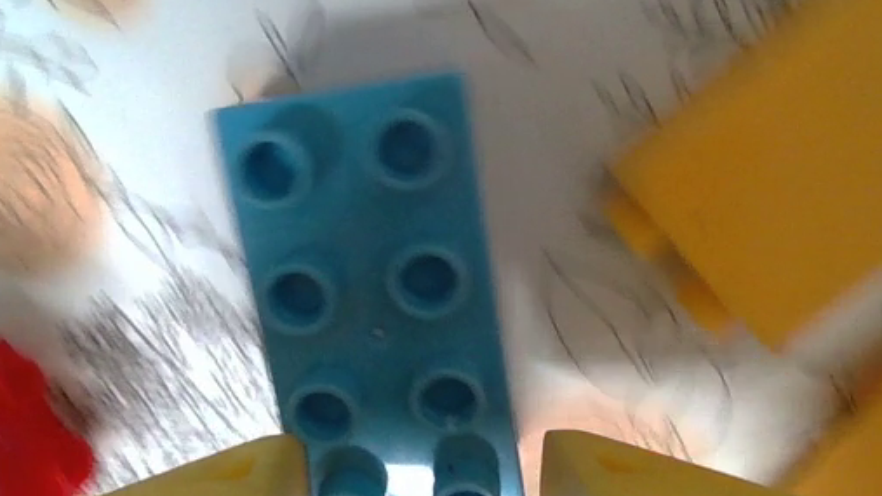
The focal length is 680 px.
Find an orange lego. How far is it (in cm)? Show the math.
Pixel: (813, 166)
Edge pixels: (728, 69), (881, 267)
Apparent size = √((881 − 728)² + (267 − 69)²) = 250 px
Physical size ≈ 3.2 cm
Distance = focal length × physical size ÷ apparent size = 680 × 3.2 ÷ 250 = 8.7 cm
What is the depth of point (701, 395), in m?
0.108
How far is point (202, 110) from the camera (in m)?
0.102
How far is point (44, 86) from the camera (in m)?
0.102
